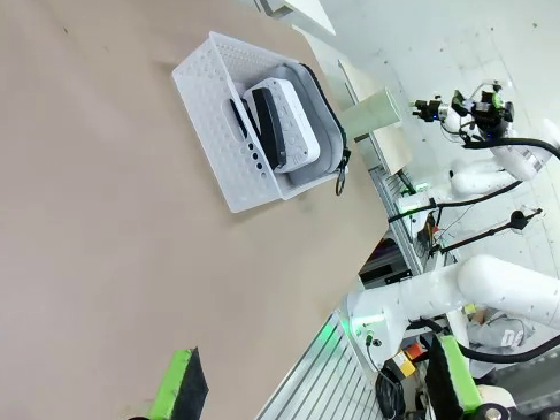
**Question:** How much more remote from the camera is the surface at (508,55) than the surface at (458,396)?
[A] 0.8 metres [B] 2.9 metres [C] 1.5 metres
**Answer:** [B] 2.9 metres

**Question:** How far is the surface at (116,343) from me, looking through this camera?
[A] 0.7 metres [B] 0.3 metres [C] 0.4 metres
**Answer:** [B] 0.3 metres

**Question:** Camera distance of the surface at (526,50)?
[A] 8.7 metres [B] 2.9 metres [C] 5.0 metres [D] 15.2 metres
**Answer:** [B] 2.9 metres

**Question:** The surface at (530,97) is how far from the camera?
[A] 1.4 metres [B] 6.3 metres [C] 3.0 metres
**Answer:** [C] 3.0 metres

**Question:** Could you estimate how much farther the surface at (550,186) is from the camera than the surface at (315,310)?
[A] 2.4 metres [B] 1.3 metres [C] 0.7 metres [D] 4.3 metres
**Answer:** [A] 2.4 metres

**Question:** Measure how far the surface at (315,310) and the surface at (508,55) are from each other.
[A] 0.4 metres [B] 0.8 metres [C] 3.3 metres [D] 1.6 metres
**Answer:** [C] 3.3 metres

